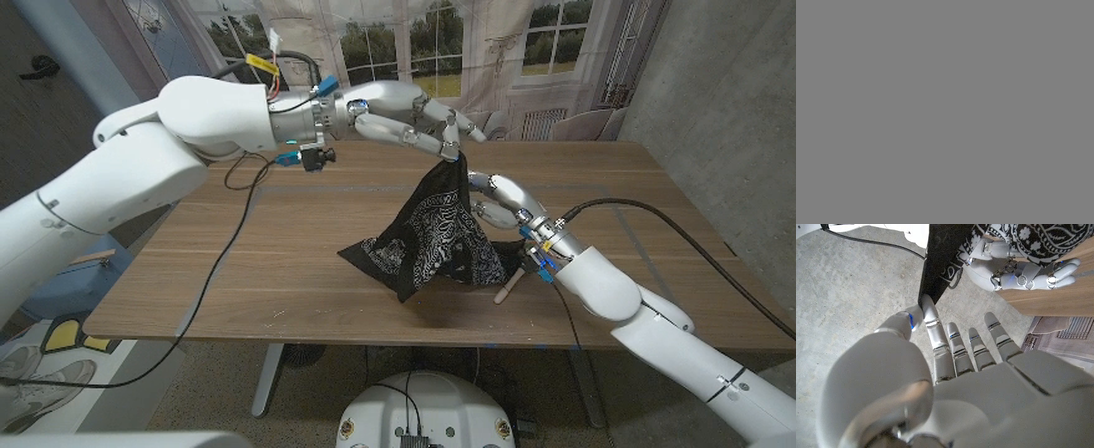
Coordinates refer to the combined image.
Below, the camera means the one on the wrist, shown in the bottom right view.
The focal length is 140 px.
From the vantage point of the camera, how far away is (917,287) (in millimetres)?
834

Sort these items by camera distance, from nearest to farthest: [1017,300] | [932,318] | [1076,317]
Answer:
[932,318] → [1076,317] → [1017,300]

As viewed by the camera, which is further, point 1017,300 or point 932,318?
point 1017,300

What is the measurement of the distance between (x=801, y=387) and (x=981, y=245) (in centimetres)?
108.1

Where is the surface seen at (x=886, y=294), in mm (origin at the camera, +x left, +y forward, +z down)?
(333, 806, -217)

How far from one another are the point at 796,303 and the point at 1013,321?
4.176ft

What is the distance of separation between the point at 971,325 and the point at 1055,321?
478 mm

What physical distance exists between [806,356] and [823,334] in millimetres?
141

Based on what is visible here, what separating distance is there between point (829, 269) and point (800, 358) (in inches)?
18.05

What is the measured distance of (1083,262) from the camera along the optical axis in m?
0.425

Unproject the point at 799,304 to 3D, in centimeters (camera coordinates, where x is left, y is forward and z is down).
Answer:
(74.5, 72.7, -15.0)

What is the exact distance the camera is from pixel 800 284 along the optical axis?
71.9cm

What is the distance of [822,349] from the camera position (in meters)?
0.770

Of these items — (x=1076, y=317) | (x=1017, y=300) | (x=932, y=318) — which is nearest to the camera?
(x=932, y=318)

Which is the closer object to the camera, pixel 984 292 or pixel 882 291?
pixel 882 291

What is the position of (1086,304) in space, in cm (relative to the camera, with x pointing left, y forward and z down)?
(-58.8, 56.6, -12.0)

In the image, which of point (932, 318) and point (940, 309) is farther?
point (940, 309)

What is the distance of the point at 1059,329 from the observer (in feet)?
2.422

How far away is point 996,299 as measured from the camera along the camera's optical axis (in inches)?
36.99

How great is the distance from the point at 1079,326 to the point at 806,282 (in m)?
1.375

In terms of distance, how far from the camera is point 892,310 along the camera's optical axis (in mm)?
822

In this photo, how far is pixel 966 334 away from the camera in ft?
3.037

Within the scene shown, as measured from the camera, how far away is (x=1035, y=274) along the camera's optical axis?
0.216m
